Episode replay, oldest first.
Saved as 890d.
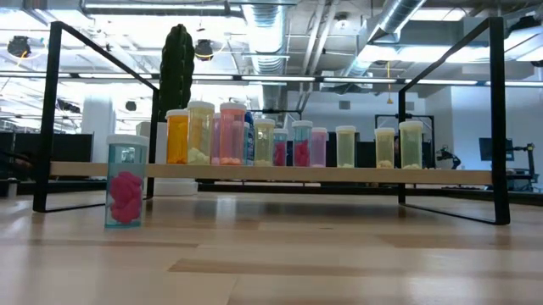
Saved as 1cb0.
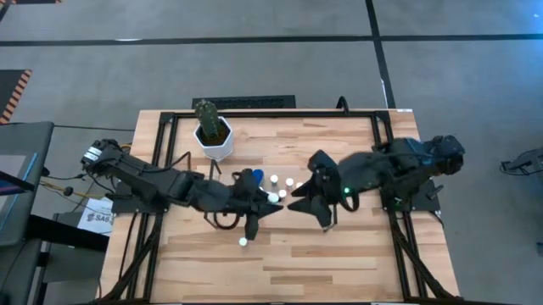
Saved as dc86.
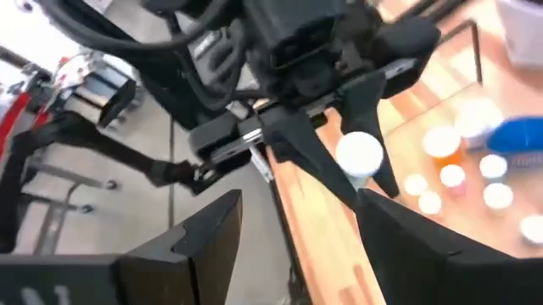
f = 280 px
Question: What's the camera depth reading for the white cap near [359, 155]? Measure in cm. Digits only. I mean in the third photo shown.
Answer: 15.7

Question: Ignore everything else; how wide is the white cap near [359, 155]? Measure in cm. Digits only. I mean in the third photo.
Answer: 2.6

